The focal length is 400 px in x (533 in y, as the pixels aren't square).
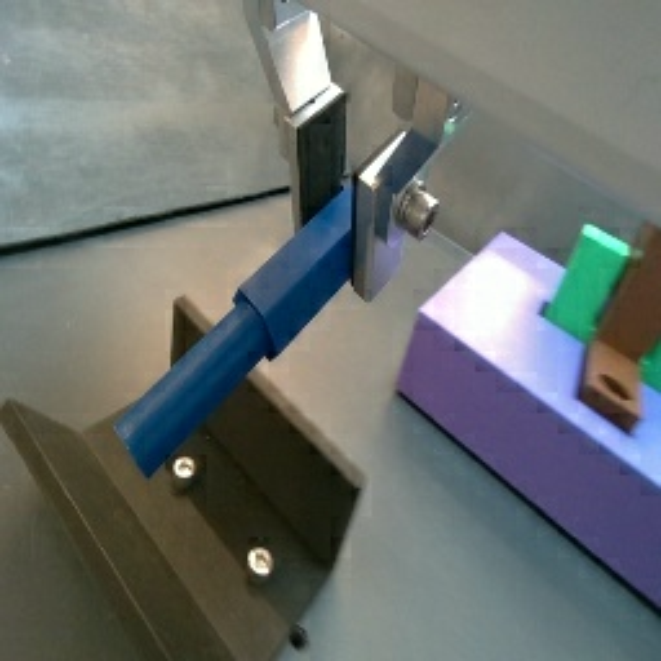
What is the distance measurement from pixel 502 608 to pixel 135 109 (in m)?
0.396

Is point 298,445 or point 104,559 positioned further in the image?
point 298,445

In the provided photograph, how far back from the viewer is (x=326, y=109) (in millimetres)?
123

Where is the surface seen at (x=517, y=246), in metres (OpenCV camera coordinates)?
(0.201, -0.065, 0.416)

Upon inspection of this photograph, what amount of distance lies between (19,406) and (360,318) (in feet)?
0.797

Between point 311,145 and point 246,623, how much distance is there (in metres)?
0.136

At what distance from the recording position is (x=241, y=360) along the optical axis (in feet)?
0.360

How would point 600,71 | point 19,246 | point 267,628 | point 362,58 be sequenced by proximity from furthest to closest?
point 362,58, point 19,246, point 267,628, point 600,71

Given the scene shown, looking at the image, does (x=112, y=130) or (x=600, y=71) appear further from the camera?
(x=112, y=130)

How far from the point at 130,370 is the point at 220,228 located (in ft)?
0.573

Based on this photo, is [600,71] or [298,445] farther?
[298,445]

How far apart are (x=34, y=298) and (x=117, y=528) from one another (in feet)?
0.542

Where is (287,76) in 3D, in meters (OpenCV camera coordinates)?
(-0.010, -0.054, 0.115)

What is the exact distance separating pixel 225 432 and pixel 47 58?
0.919 feet

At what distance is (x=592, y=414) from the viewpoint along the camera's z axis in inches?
9.29

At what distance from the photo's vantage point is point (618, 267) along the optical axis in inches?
11.00

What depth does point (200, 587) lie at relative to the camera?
0.529 feet

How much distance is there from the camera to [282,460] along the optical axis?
0.602ft

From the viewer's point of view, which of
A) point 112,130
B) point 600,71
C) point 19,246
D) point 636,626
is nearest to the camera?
point 600,71

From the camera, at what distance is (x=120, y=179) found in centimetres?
33.6

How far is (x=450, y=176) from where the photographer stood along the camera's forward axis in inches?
20.84

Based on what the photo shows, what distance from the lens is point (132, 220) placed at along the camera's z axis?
35.0cm

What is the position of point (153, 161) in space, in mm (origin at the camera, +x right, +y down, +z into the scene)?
(-154, -115, 362)
